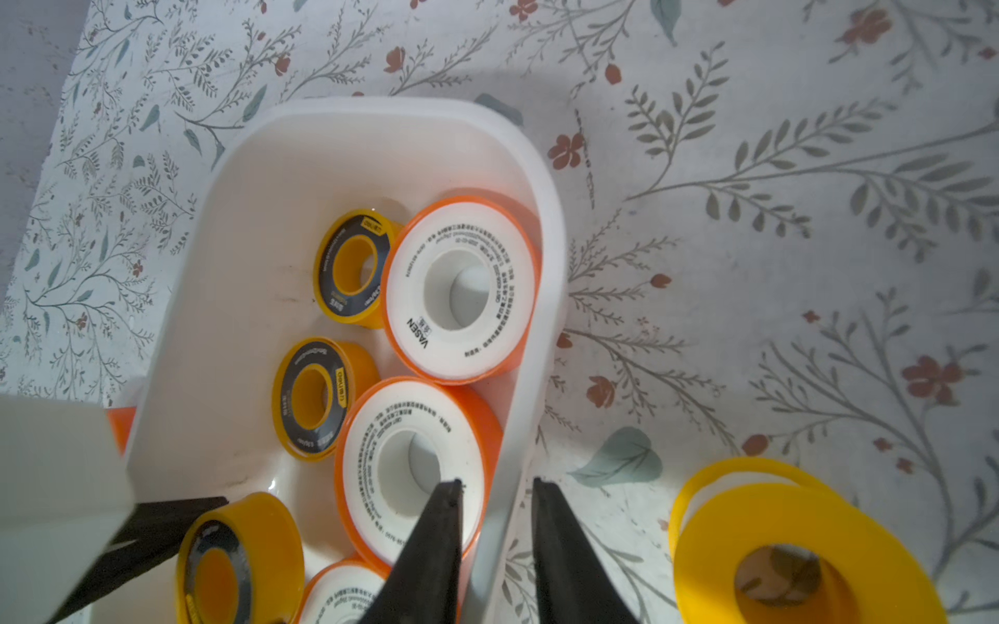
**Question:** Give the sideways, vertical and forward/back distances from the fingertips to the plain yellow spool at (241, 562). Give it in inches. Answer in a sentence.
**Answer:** Expressed in the hand's own frame, the displacement to the plain yellow spool at (241, 562) is 3.8 inches left, 2.1 inches down and 0.6 inches forward.

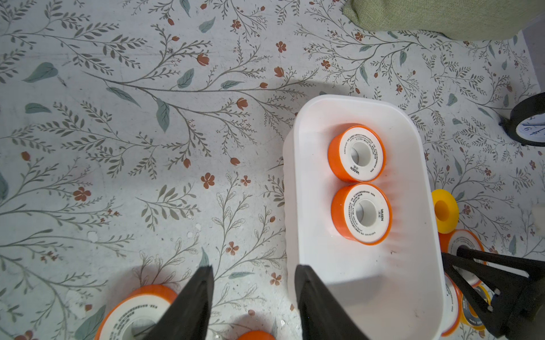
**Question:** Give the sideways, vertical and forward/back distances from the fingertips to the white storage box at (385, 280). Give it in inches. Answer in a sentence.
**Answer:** Expressed in the hand's own frame, the displacement to the white storage box is 6.3 inches right, 5.6 inches down and 3.7 inches forward.

